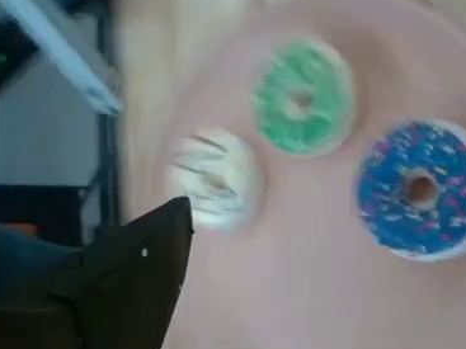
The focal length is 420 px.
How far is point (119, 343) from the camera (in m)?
0.072
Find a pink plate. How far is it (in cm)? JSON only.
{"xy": [304, 297], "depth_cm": 18.1}
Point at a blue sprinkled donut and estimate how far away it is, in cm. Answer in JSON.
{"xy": [427, 169], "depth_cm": 14.1}
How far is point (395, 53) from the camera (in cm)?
16.7
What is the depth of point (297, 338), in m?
0.180
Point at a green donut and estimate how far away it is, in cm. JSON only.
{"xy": [304, 95], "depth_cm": 17.6}
